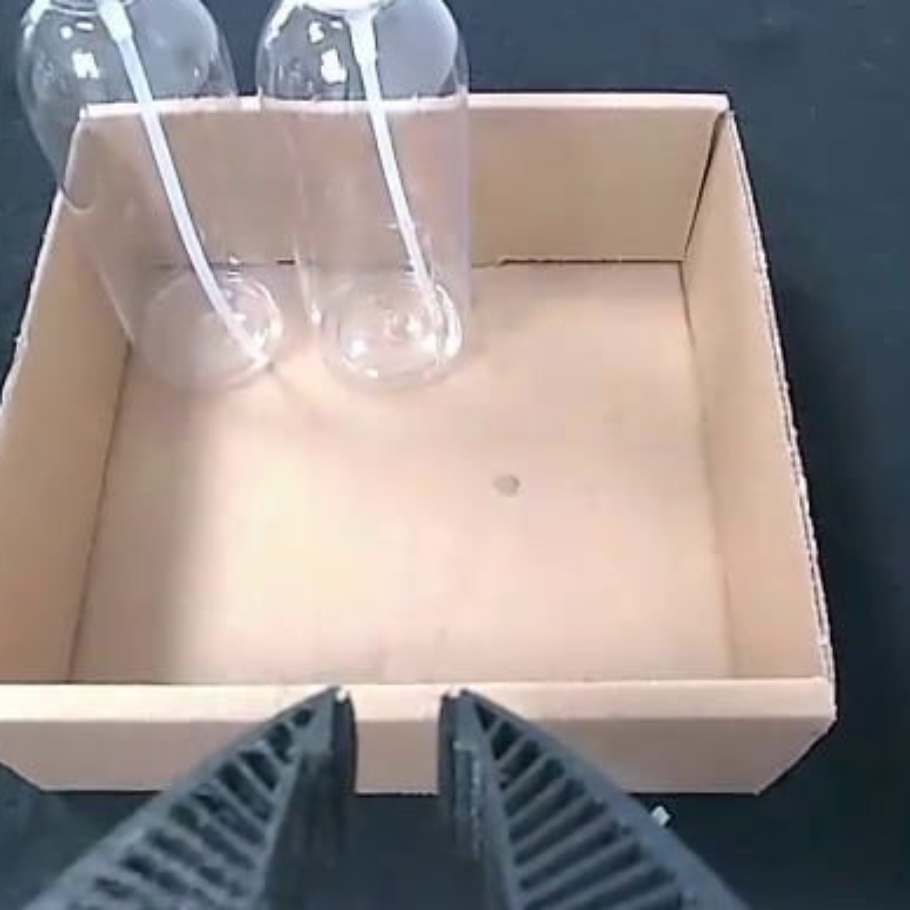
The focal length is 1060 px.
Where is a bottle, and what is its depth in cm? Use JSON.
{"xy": [362, 71], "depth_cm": 20.3}
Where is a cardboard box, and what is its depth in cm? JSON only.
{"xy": [564, 531], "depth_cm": 26.4}
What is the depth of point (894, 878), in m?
0.224
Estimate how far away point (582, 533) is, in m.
0.264
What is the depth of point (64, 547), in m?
0.251
